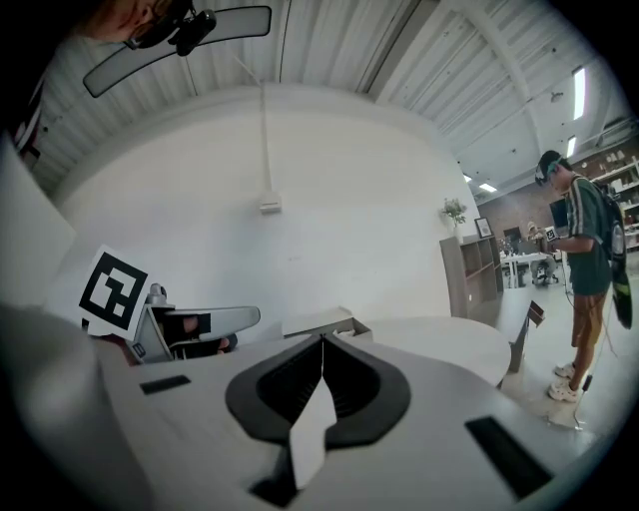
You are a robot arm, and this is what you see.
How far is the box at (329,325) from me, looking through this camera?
46.4 centimetres
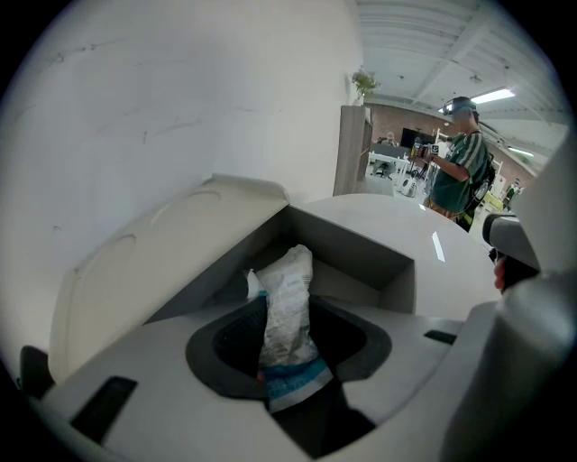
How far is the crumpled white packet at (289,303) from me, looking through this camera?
9.0 centimetres
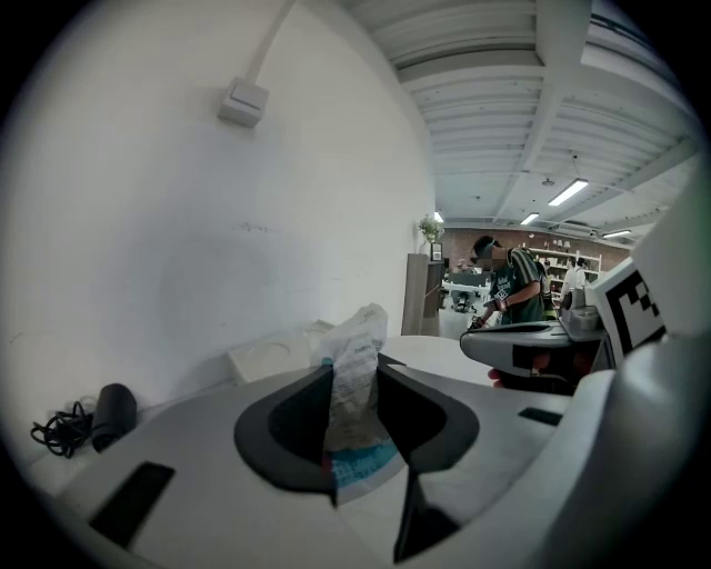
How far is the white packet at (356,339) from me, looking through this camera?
10.4 centimetres
